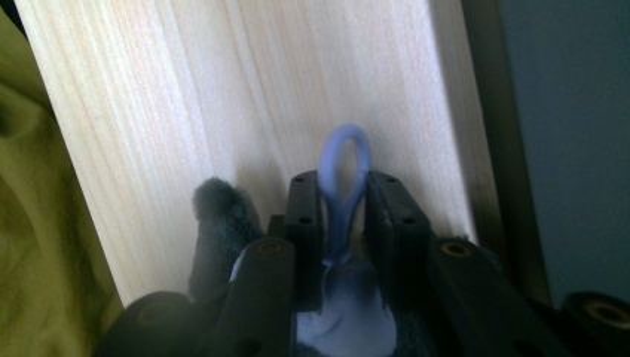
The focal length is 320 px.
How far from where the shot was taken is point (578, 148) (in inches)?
3.82

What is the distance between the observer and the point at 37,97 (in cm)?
20.1

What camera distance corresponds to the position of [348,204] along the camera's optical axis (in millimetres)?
90

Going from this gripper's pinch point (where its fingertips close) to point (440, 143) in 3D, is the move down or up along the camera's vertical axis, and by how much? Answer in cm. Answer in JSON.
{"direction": "up", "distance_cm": 1.8}

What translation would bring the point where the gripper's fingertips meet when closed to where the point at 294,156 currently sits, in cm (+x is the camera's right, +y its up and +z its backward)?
(-1.6, 1.4, -0.2)

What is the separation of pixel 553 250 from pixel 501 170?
3.1 cm

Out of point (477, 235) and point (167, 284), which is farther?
point (167, 284)

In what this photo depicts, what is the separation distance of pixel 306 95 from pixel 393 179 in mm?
40

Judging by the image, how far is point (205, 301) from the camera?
0.061m

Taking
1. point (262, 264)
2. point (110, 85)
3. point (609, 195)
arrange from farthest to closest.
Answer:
point (110, 85), point (609, 195), point (262, 264)

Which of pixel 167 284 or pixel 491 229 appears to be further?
pixel 167 284

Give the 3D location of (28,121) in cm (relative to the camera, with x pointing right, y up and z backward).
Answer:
(-16.7, 3.3, -18.7)

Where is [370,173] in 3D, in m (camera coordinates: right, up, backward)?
(0.016, 0.001, -0.091)

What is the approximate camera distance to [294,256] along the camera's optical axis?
0.221 ft

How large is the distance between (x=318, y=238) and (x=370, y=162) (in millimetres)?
31

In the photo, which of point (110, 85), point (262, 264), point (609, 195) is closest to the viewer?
point (262, 264)

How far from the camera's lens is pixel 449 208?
0.355 ft

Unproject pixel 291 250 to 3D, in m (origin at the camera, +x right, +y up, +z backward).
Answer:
(-0.005, -0.015, -0.069)

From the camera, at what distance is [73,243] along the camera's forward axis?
0.189 metres

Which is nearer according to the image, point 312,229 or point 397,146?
point 312,229

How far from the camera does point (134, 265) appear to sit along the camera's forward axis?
136 mm

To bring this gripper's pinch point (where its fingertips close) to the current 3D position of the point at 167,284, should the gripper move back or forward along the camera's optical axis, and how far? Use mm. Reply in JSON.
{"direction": "forward", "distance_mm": 22}

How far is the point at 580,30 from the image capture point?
0.092 m

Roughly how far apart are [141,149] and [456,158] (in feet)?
0.377

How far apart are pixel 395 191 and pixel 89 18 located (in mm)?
126

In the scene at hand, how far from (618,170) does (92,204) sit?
18.7cm

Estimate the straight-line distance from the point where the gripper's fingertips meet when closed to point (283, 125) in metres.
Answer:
0.032
